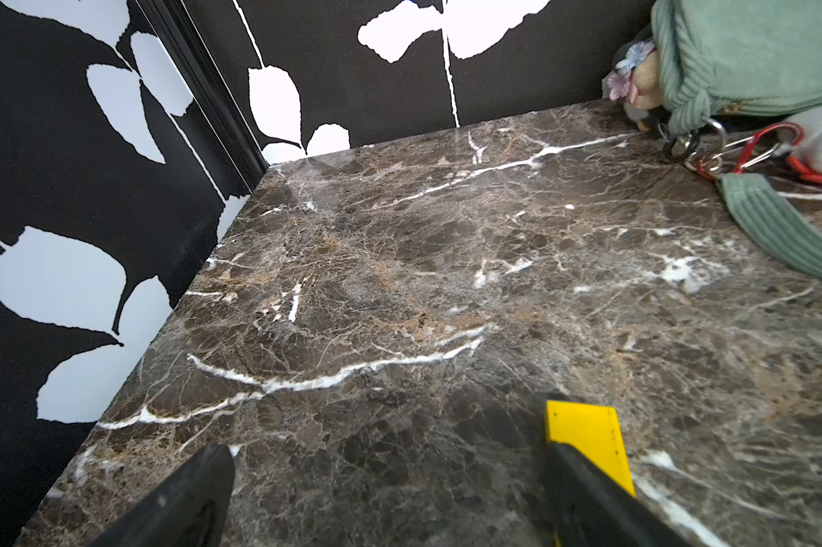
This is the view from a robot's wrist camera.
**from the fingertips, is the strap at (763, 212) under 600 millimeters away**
yes

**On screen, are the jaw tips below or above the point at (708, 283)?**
below

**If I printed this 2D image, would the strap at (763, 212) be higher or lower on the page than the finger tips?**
higher

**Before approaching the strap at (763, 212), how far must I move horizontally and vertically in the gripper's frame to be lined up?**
242 millimeters to the right; 30 millimeters up

